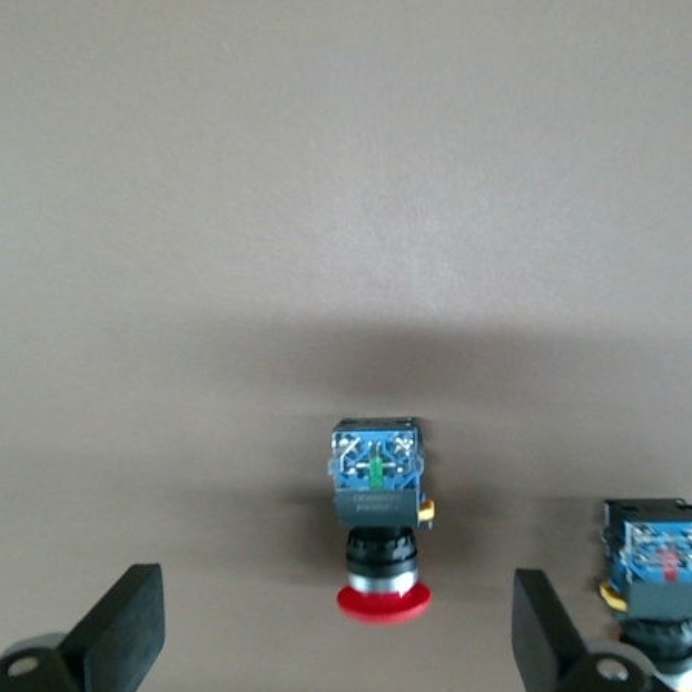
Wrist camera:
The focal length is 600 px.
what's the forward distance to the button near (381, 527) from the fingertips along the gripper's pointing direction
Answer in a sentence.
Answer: That'd be 7.1 cm.
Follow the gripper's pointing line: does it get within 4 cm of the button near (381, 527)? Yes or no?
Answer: Yes.
